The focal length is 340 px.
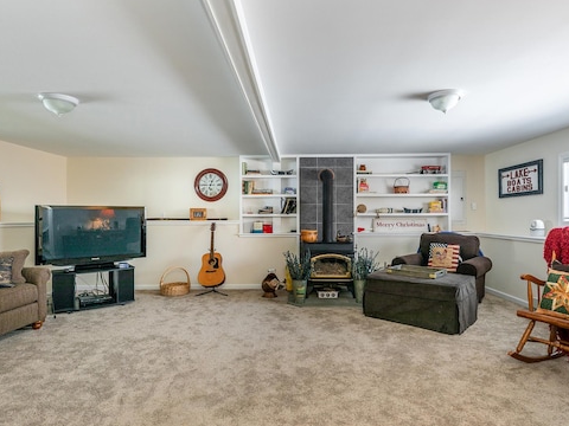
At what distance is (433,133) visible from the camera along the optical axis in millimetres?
3883

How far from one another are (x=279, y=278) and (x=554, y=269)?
3.48 m

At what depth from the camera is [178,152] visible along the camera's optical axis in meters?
4.98

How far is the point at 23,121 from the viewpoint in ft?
11.4

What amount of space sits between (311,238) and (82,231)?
9.85 ft

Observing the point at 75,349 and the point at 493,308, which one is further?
the point at 493,308

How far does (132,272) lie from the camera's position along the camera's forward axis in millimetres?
4537

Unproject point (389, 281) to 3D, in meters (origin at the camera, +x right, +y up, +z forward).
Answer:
(1.13, -0.73, 3.56)

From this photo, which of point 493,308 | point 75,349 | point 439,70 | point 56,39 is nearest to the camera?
point 56,39

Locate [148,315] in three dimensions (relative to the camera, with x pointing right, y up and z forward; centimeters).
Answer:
(-154, -117, 391)

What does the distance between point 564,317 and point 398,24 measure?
233 cm

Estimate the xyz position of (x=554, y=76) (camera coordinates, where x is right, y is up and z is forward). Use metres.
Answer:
(1.89, 0.96, 2.29)

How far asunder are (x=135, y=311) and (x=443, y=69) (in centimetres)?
401

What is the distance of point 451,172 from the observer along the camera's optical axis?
5.19 m

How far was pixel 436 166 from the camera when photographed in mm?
5159

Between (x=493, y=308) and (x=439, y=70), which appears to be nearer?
(x=439, y=70)

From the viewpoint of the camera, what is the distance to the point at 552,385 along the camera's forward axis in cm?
213

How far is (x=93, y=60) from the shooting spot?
214 centimetres

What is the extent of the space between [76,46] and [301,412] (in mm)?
2439

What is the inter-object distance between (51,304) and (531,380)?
480cm

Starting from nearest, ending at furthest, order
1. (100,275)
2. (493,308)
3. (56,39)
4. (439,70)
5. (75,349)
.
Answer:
(56,39) < (439,70) < (75,349) < (493,308) < (100,275)

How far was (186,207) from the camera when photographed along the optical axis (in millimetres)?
5385

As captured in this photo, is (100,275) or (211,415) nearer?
(211,415)
